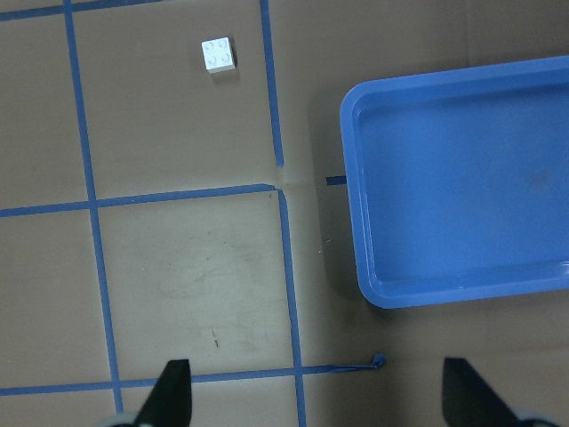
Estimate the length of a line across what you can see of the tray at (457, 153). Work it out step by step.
Physical span: about 26.7 cm
Opposite edges: (452, 70), (477, 298)
Span in the image = sqrt((477 - 452)^2 + (298 - 70)^2) = 229 px
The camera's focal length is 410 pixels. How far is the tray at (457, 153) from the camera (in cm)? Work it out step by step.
Distance from the camera = focal length * physical span / span in the image = 410 * 26.7 / 229 = 47.8 cm
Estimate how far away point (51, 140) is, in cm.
52.4
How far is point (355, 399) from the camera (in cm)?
53.5
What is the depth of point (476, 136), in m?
0.500
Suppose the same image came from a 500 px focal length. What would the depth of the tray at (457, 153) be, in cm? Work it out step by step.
Distance from the camera = focal length * physical span / span in the image = 500 * 26.7 / 229 = 58.3 cm
